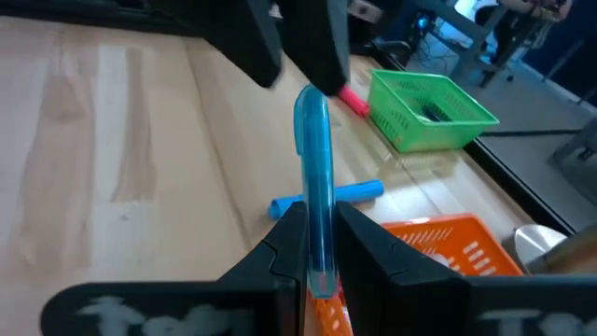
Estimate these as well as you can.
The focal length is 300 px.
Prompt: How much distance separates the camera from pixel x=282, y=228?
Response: 83 millimetres

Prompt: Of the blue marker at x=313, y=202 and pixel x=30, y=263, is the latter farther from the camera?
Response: Yes

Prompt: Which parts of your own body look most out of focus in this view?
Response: The dark gripper fingers at the top

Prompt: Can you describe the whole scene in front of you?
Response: My dark gripper fingers are near a slim, blue, see-through object standing upright over a light wooden table. Behind it are another blue stick-like object, a pinkish-red one, a green plastic basket and an orange plastic basket. The background is a cluttered room with furniture and cables.

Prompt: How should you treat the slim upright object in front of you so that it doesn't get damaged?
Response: Grip it gently and avoid squeezing hard

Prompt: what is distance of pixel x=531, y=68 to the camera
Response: 3905 millimetres

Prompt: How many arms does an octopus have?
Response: Eight

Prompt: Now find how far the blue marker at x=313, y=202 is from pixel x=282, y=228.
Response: 30 millimetres

